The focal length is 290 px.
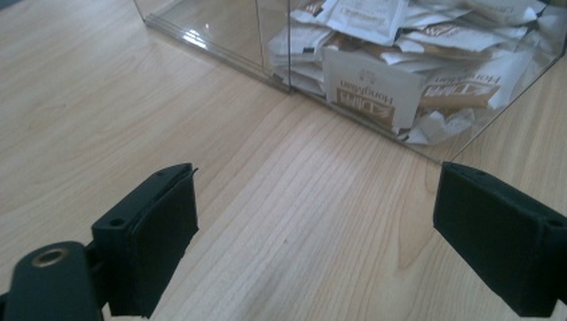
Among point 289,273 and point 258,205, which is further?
point 258,205

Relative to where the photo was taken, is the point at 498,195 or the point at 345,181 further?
the point at 345,181

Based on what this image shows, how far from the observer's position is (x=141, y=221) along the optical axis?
0.216 ft

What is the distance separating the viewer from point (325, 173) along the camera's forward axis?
7.99 inches

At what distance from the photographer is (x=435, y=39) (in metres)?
0.18

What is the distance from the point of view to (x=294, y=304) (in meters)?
0.16

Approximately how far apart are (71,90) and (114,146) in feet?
0.27

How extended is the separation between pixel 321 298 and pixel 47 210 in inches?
7.29

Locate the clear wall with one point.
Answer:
(221, 34)

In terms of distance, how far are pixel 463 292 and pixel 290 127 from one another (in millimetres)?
152

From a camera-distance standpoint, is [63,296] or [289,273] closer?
[63,296]

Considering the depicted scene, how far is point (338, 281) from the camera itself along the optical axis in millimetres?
165

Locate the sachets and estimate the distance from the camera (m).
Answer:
(413, 74), 0.164 m

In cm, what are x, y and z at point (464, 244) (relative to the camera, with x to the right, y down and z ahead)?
(5.2, 2.4, 8.4)

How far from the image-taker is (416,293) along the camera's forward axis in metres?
0.16

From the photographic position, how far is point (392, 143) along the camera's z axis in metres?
0.21

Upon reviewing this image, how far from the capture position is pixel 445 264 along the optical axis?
0.555 ft

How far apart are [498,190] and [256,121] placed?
177 mm

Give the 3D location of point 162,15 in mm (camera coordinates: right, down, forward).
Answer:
(-130, -156, 309)
